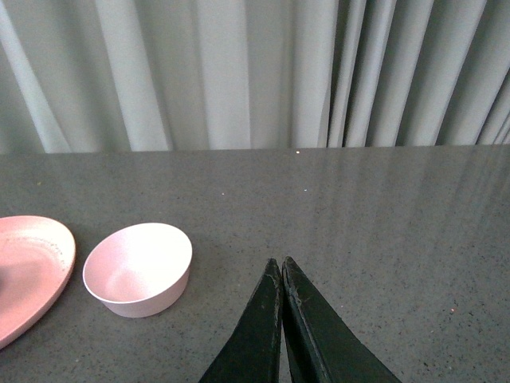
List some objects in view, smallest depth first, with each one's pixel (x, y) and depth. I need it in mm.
pink bowl: [141, 270]; 391 mm
pink plate: [37, 253]; 417 mm
white curtain: [76, 76]; 606 mm

